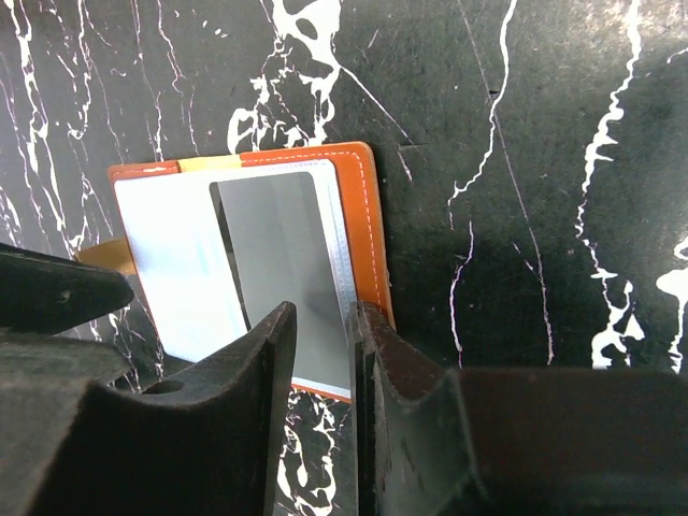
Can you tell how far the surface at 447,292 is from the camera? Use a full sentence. From the lens, the surface at 447,292 is about 0.136 m away.
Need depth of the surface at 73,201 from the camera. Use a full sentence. The surface at 73,201 has a depth from the camera of 0.275 m.
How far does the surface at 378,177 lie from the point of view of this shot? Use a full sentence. The surface at 378,177 has a depth from the camera of 0.137 m.
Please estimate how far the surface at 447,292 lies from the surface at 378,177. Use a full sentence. The segment joining the surface at 447,292 and the surface at 378,177 has a length of 0.043 m.
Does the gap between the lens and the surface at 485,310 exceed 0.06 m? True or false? True
